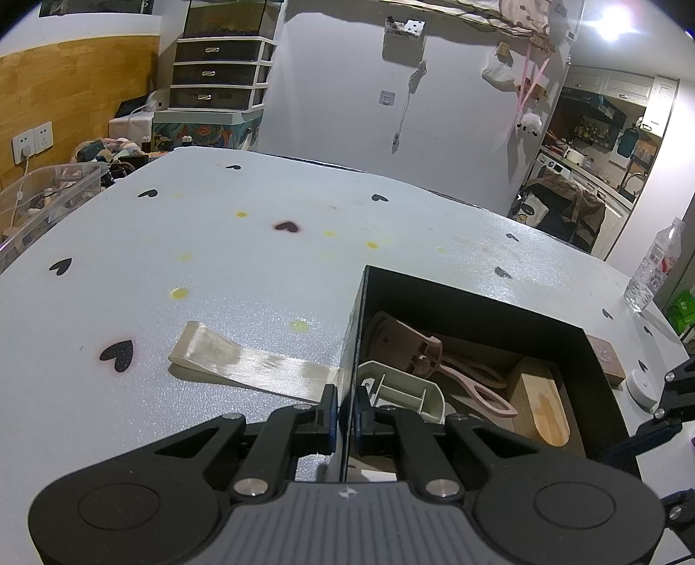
**Question:** distance from the beige ribbon strip near 252,363 to the pale counter near 217,270?
(1) 4.5 in (2) 2.1 in
**Answer:** 1

**Question:** Distance of the brown square tile near 606,357 from the lens?
(1) 11.6 in (2) 6.0 in
**Answer:** 1

**Question:** Give me the depth of the beige ribbon strip near 252,363.
(1) 8.4 in (2) 5.3 in
**Answer:** 1

**Question:** Is pixel 475,177 farther from the camera than the open black rectangular box near 478,300?
(1) Yes (2) No
**Answer:** 1

